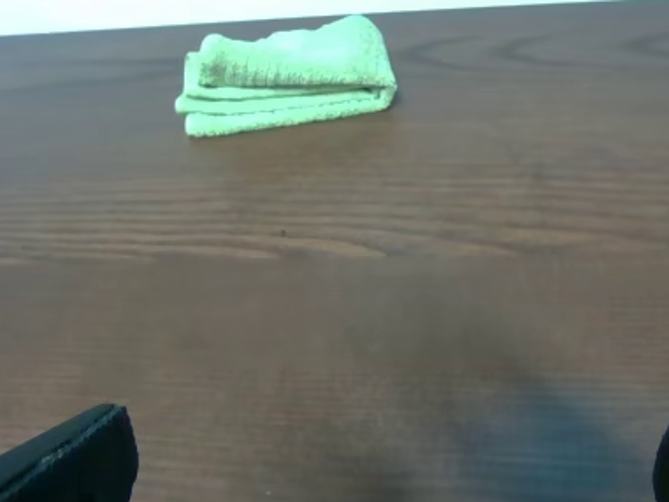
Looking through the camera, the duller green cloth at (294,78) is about 43.1cm away.
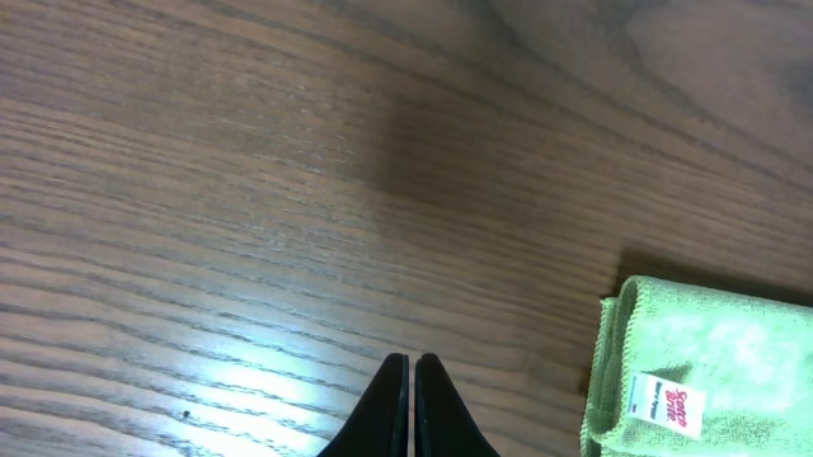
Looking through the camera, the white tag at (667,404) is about 19.7cm away.
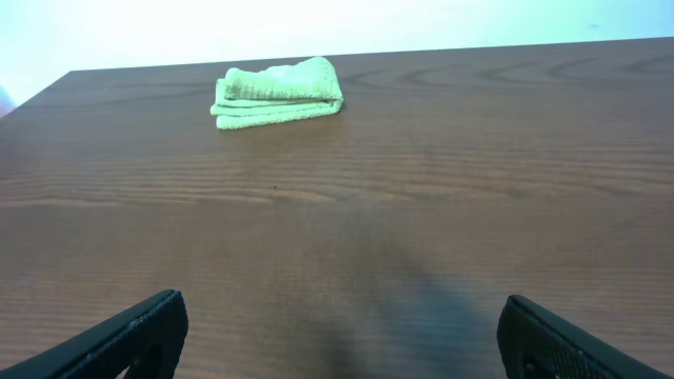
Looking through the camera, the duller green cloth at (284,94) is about 42.9cm away.
